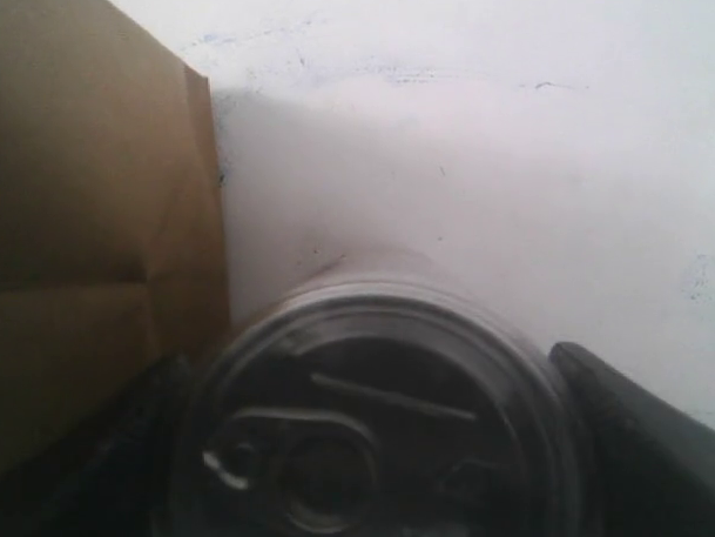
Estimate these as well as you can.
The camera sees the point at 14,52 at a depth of 98 mm.
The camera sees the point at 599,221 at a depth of 214 mm.
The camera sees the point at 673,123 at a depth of 211 mm.
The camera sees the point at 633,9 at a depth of 210 mm.
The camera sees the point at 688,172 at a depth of 212 mm.
